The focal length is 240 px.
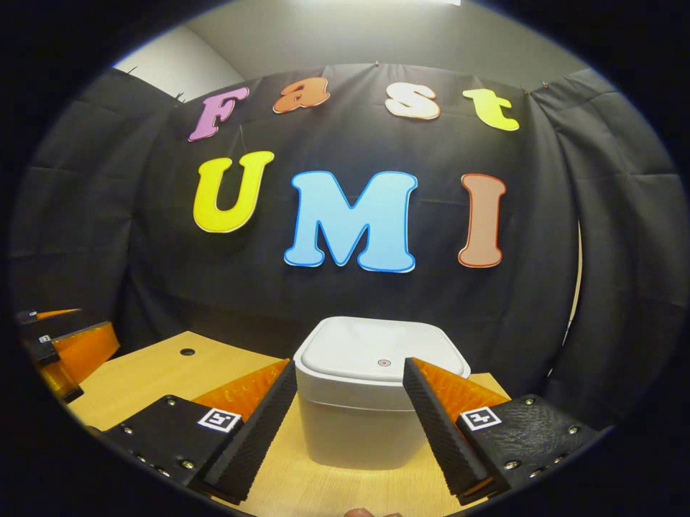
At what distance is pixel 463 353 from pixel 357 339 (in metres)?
0.52

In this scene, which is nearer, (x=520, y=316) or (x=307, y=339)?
(x=307, y=339)

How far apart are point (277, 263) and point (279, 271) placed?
2.6cm

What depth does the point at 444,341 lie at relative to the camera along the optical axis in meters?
0.30

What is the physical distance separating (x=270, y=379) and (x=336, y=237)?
49.7 cm

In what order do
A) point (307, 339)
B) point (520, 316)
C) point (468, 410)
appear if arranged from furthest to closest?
point (520, 316) > point (307, 339) > point (468, 410)

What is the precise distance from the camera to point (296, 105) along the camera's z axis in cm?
62.4

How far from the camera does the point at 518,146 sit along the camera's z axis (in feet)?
1.67

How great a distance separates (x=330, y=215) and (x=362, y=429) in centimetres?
53.3

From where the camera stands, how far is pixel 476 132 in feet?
1.76

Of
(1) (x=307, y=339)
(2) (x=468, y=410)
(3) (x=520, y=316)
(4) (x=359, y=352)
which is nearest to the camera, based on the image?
(2) (x=468, y=410)

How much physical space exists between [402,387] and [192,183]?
87.9cm

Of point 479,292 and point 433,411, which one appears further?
point 479,292

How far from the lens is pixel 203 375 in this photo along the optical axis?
0.47 meters

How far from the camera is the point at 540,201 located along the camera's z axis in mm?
506

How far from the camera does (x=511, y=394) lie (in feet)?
1.73

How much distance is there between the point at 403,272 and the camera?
578 mm

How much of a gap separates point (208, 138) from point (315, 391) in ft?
3.15

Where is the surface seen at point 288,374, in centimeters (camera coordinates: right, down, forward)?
(-3.6, 8.2, 12.3)

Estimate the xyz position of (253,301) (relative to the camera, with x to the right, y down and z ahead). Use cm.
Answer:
(-28.3, 14.9, 65.2)

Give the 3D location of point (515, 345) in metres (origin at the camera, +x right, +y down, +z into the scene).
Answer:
(0.563, 0.319, 0.546)

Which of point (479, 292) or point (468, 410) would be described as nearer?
point (468, 410)

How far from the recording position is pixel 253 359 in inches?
25.26
